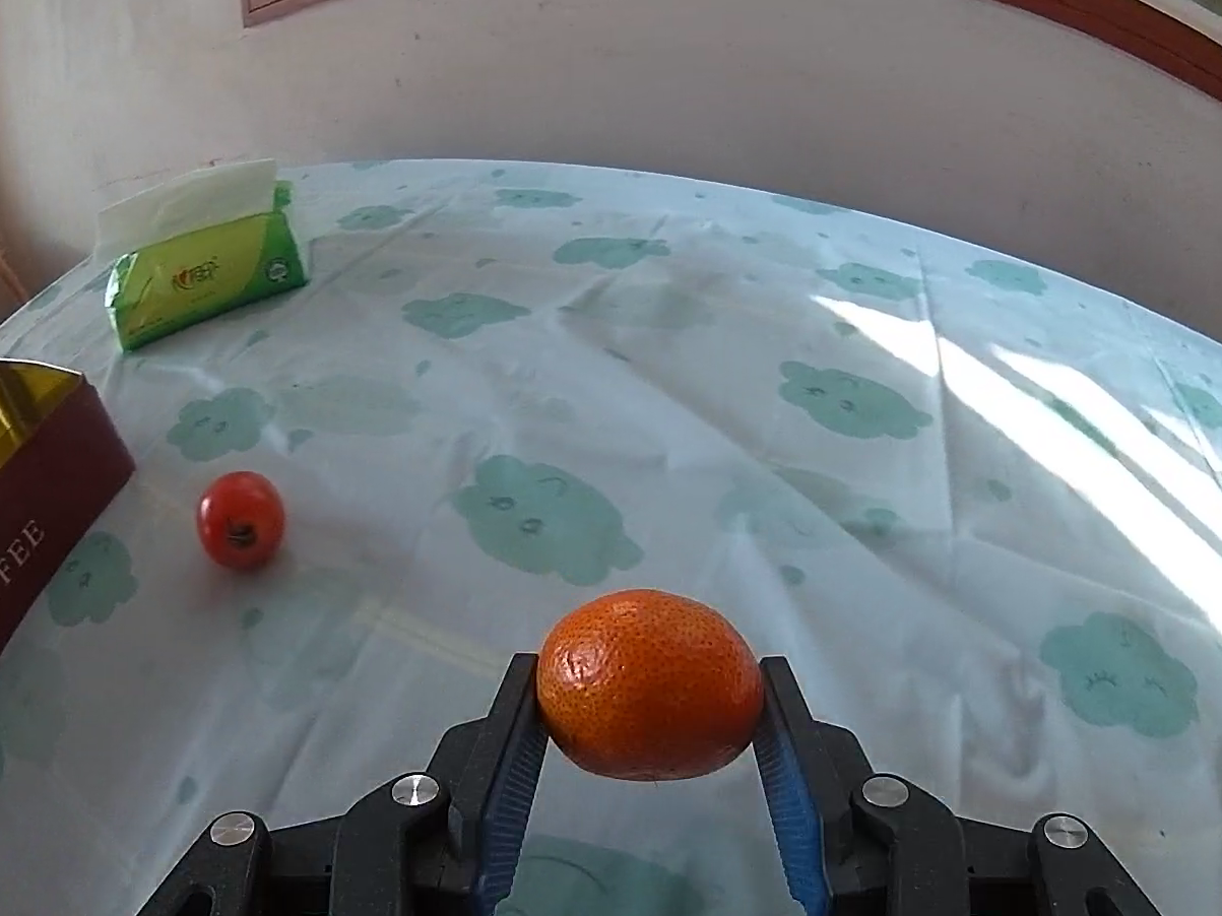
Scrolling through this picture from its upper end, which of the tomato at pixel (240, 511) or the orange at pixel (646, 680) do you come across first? the tomato
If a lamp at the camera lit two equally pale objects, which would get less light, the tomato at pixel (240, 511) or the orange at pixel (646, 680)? the tomato
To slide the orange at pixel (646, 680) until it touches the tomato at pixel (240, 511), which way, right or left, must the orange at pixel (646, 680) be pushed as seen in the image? left
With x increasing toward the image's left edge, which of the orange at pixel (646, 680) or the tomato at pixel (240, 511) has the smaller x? the orange
